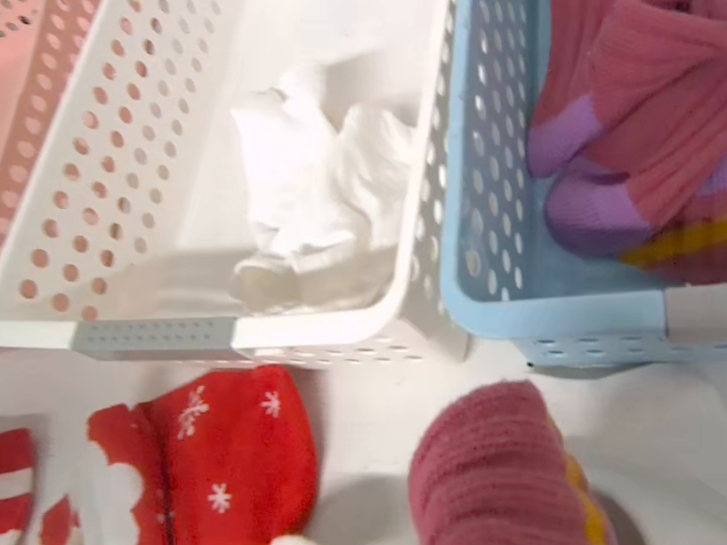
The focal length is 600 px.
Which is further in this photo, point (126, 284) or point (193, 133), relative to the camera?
point (193, 133)

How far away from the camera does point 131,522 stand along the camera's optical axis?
285 millimetres

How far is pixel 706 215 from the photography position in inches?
8.16

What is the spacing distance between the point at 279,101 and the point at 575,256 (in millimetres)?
174

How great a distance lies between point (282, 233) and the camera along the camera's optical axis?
0.972ft

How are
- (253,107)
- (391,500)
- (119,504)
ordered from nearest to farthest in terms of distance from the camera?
(391,500) → (119,504) → (253,107)

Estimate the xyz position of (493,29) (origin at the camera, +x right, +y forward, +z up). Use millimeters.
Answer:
(56, 248, 94)

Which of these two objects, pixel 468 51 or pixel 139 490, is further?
pixel 139 490

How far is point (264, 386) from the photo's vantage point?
29.7 cm

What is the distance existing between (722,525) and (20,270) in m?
0.312

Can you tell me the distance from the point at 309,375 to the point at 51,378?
18.3 cm

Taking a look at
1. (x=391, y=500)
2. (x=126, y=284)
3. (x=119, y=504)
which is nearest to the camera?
(x=391, y=500)

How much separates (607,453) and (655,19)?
148 millimetres

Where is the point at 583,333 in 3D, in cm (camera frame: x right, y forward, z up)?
(6.2, 15.9, -1.6)

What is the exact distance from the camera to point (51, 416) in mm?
374

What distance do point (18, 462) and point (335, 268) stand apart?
22.2cm

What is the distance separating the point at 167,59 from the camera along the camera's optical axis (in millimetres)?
386

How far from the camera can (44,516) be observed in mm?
324

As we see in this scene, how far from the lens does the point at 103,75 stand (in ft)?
1.139

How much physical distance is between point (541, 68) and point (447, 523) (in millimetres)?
253

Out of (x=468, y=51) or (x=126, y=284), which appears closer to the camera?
(x=468, y=51)

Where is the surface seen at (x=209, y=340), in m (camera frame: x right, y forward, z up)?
(-0.052, 0.221, -0.023)

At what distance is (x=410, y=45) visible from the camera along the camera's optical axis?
352 mm
